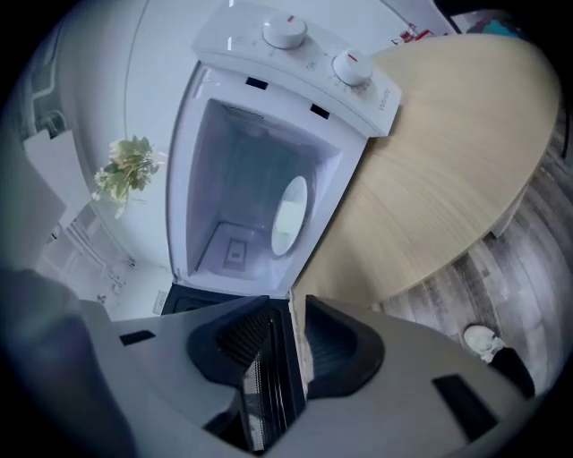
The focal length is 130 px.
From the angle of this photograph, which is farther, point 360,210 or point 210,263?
point 210,263

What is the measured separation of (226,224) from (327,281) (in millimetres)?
372

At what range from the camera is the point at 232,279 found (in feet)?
0.805

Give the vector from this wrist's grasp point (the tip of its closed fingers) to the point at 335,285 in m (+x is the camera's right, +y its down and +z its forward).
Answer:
(0.076, 0.028, 0.076)

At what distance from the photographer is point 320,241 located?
24.0 centimetres

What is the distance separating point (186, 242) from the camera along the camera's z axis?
174 millimetres

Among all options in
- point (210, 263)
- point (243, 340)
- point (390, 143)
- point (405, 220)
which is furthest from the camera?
point (210, 263)

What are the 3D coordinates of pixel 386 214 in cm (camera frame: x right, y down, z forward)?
(11.1, -1.8, 13.3)

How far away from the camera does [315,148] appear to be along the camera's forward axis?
18.4cm

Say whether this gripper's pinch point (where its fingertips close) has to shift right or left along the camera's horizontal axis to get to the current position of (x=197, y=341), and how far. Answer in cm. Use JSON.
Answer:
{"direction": "left", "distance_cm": 3.2}

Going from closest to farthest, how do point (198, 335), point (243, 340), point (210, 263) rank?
point (198, 335)
point (243, 340)
point (210, 263)

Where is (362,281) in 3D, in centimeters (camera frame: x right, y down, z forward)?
(8.9, 6.1, 14.4)

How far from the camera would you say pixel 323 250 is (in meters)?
0.227

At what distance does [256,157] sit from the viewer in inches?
14.22

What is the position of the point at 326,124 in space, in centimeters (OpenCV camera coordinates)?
(4.7, -12.7, 13.6)

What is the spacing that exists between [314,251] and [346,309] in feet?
0.560

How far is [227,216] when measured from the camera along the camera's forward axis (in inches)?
17.32

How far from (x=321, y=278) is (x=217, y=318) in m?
0.180

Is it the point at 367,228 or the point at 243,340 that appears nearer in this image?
the point at 243,340

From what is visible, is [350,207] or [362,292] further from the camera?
[350,207]

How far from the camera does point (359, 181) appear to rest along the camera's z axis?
0.583ft

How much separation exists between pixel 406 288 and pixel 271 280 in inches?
9.34

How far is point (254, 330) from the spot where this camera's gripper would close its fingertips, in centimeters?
3.5

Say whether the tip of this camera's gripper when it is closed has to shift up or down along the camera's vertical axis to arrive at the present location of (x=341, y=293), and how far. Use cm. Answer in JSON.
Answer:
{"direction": "down", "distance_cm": 3.4}

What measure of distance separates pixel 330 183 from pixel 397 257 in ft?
0.419

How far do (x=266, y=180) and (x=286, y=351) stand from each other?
0.427m

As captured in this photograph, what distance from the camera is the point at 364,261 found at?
147 millimetres
